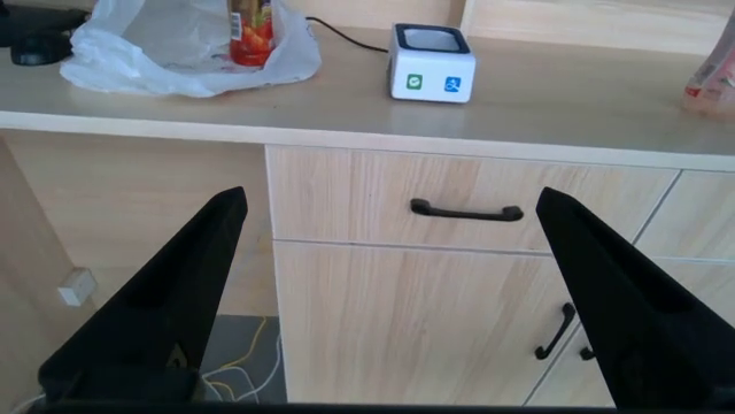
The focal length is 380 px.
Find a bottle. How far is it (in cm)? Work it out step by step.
Pixel: (256, 21)
Edges: (230, 33), (272, 32)
Apparent size = √((272 - 230)² + (33 - 32)²) = 42 px
Actual size ≈ 5.5 cm
Depth = focal length × actual size / apparent size = 380 × 5.5 / 42 = 49.8 cm
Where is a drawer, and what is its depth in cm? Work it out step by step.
Pixel: (342, 191)
Edges: (271, 192), (651, 211)
Apparent size = √((651 - 271)² + (211 - 192)²) = 380 px
Actual size ≈ 45.4 cm
Depth = focal length × actual size / apparent size = 380 × 45.4 / 380 = 45.4 cm
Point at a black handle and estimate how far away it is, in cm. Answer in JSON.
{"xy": [544, 351], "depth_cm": 61.6}
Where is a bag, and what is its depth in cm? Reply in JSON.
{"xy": [152, 44], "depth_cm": 55.4}
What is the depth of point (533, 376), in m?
0.678
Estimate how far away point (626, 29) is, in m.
0.800
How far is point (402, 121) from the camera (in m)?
0.418
